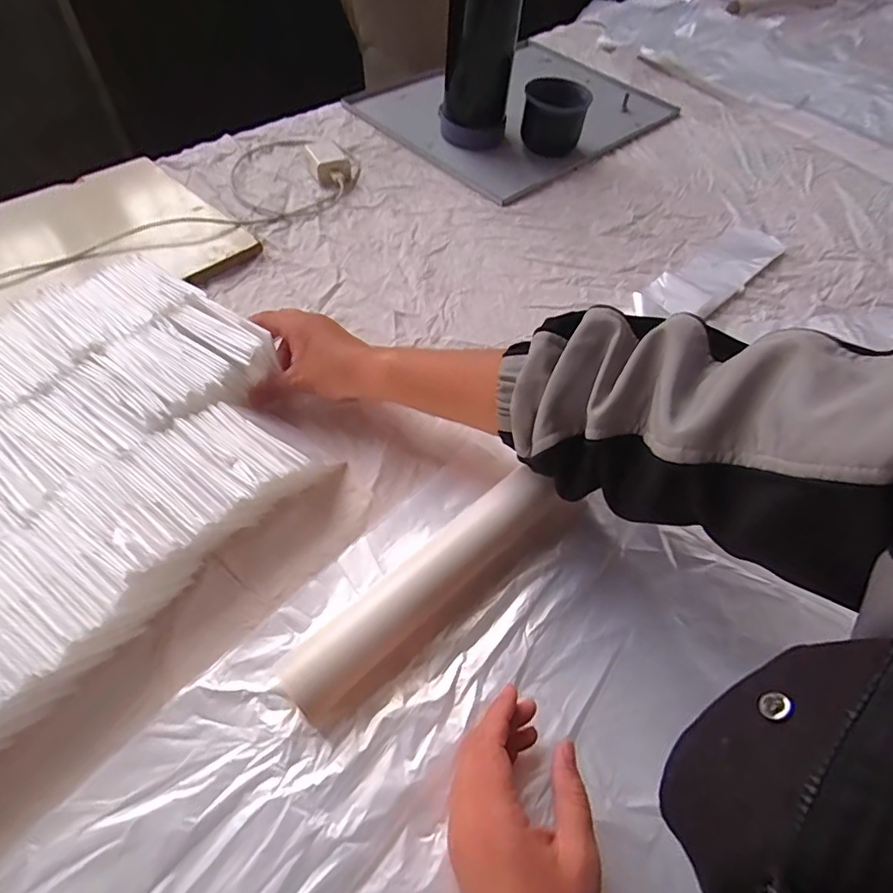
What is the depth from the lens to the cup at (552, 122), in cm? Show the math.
Opposite edges: (556, 77), (556, 158)
Physical size parallel to the image plane ~ 11.4 cm
Size in the image = 158 - 77 = 81 px
Focal length ~ 520 px
Depth = focal length * physical size / size in the image = 520 * 11.4 / 81 = 73.2 cm
